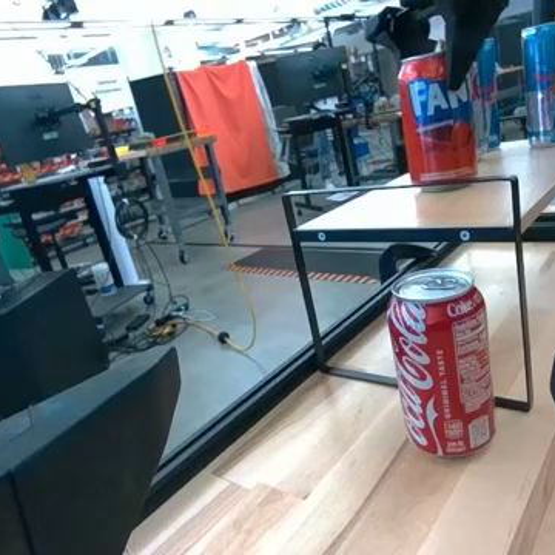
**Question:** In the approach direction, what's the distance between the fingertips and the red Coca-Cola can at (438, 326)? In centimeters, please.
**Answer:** ~18.5cm

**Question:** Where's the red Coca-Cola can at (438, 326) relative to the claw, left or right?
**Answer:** Right

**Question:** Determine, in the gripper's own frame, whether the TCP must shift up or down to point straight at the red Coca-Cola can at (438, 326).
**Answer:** Down

